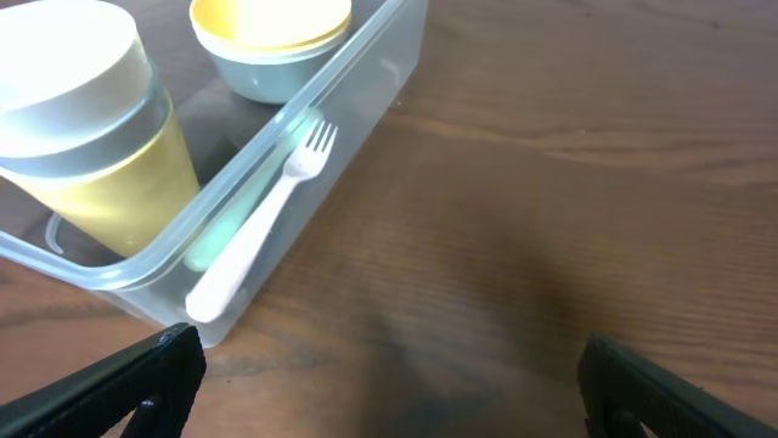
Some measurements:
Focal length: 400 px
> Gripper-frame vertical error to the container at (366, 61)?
Up 0.059 m.
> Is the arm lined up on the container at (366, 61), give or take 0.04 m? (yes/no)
No.
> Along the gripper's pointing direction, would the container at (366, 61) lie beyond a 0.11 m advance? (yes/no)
Yes.
